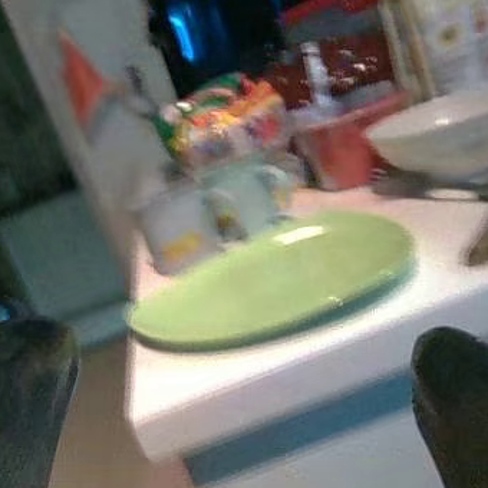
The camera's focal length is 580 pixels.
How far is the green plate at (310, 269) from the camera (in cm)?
44.4
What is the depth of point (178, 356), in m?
0.409
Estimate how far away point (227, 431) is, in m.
0.359
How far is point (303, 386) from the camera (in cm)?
35.7
